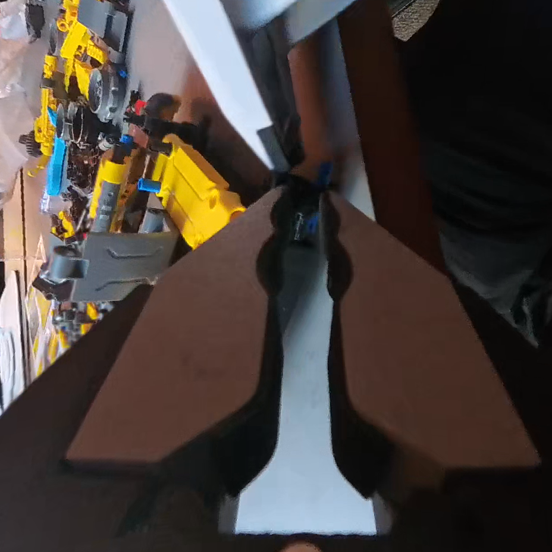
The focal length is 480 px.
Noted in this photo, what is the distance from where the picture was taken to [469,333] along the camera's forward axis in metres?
0.083

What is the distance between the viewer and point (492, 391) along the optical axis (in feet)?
0.242

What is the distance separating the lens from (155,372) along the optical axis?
0.263 feet

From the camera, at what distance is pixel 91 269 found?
151 mm

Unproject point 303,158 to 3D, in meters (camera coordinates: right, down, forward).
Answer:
(0.010, -0.041, 0.161)

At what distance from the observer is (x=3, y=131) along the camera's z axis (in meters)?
0.544

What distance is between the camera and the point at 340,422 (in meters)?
0.074

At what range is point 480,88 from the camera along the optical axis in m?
0.268

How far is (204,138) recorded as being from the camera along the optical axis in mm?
238

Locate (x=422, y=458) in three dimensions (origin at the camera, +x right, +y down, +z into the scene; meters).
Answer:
(0.020, 0.024, 0.066)

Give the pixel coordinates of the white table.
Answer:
(169, 52)
